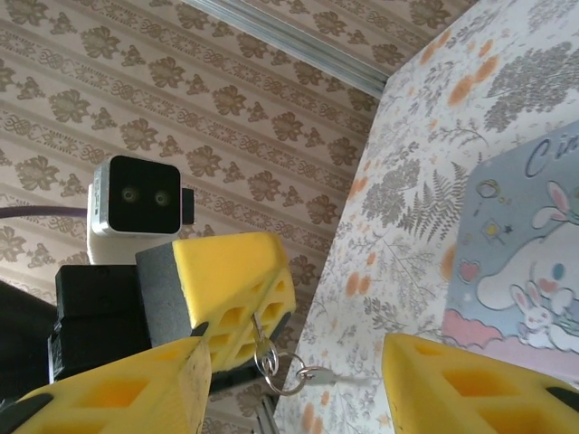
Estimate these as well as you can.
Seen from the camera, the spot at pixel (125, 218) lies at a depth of 0.181 m.
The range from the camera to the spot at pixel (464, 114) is 0.422 m.
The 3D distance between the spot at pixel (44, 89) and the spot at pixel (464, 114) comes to 0.728 m.
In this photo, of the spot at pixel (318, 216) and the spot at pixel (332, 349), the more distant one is the spot at pixel (318, 216).
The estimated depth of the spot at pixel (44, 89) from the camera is 0.663 m.
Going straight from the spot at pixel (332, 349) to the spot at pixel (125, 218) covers 0.414 m.
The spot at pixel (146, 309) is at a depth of 0.146 m.
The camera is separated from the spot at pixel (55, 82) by 0.668 m.
